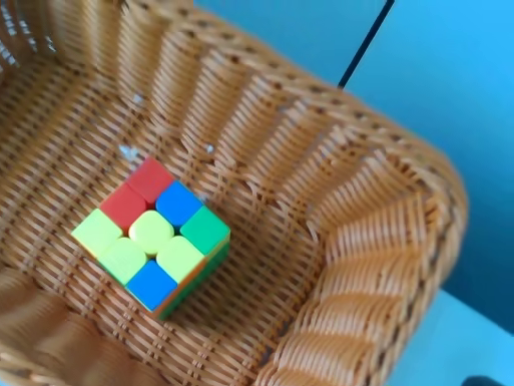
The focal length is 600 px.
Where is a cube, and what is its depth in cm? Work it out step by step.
Pixel: (151, 232)
Edge pixels: (115, 277), (195, 197)
Size in the image = √((195 - 115)² + (277 - 197)²) = 113 px
Physical size ≈ 5.7 cm
Distance from the camera = focal length × physical size / size in the image = 600 × 5.7 / 113 = 30.3 cm
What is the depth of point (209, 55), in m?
0.304
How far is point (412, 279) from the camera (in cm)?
28.1
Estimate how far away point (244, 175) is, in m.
0.359
